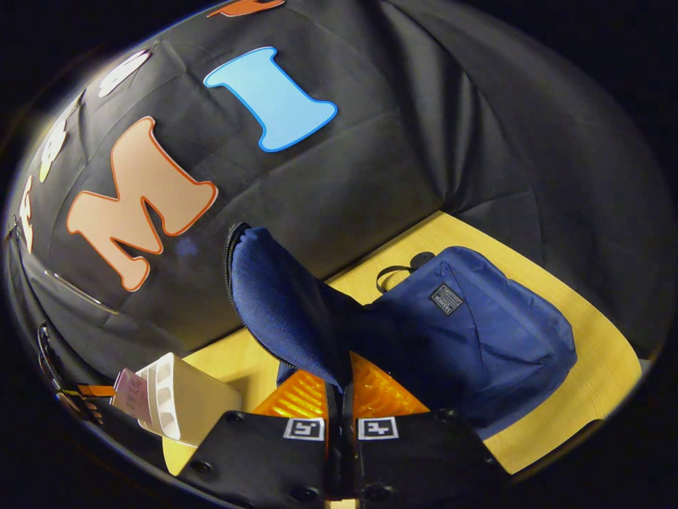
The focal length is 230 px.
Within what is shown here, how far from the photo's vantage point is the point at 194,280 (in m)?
0.481

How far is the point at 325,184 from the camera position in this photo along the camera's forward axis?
0.464 meters

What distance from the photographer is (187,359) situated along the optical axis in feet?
2.067

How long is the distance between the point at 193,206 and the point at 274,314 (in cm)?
42.9

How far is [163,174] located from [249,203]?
0.218 m

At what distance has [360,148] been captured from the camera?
44.5 cm

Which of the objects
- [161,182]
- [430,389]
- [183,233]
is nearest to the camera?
[430,389]

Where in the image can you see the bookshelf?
[172,396]

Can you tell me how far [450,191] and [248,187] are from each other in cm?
53.9

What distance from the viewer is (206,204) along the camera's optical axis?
0.404 metres

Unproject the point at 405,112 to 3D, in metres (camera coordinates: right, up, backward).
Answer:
(0.157, 0.393, -0.426)

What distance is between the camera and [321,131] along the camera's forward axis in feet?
1.327

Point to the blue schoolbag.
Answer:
(477, 332)

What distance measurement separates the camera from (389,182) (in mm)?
509

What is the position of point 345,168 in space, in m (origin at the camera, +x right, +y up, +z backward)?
(0.014, 0.212, -0.458)

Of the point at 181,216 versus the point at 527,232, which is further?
the point at 527,232

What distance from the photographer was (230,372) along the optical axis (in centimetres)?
52.9

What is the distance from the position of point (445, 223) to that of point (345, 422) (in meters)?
0.635

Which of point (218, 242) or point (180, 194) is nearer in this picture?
point (180, 194)
